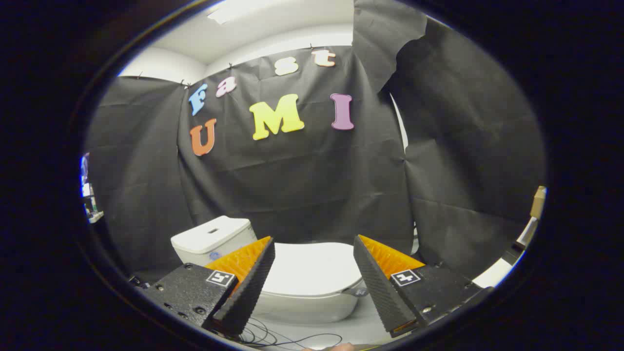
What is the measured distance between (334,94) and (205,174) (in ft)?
4.447

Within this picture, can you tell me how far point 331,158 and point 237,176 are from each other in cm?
76.5

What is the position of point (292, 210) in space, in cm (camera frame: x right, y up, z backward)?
(-18.1, -28.8, -116.7)

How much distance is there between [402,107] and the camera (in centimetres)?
76.8

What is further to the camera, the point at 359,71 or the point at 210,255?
the point at 359,71

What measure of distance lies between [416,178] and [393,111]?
0.529 meters

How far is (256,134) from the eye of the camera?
42.81 inches

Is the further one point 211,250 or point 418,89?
point 418,89

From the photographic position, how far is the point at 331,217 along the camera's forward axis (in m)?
1.152

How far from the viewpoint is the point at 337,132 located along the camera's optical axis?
1049 mm

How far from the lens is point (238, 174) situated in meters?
1.163

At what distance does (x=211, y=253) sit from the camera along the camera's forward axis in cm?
36.8

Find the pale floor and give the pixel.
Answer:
(360,331)

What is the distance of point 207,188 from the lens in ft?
3.853

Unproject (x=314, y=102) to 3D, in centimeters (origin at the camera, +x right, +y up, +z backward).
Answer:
(-1.7, 63.6, -103.3)

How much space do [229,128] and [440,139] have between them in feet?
4.852

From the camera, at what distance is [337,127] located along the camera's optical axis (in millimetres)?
1023

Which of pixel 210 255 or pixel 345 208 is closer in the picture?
pixel 210 255
